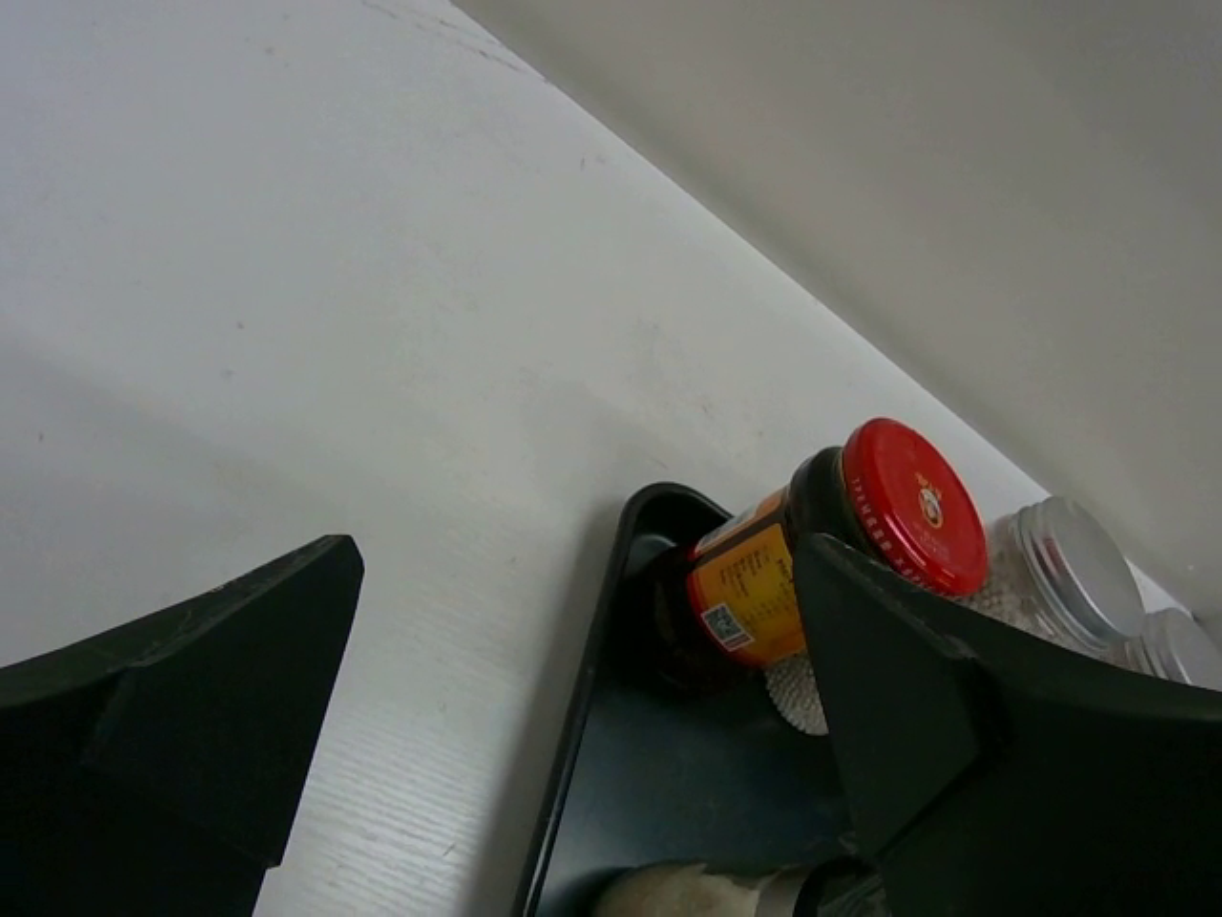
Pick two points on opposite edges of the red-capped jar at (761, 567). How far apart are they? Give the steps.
Physical span ~ 13.2 cm
Opposite edges: (644, 612), (965, 490)
Span in pixels = sqrt((965 - 644)**2 + (612 - 490)**2) = 343 px
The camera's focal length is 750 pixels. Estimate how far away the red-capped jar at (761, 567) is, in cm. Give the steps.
Depth = focal length * physical span / span in pixels = 750 * 13.2 / 343 = 28.9 cm
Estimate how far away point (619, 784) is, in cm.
28.4
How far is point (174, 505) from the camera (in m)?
0.24
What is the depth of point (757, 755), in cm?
33.2
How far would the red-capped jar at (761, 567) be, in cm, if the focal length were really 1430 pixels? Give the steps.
Depth = focal length * physical span / span in pixels = 1430 * 13.2 / 343 = 55.0 cm
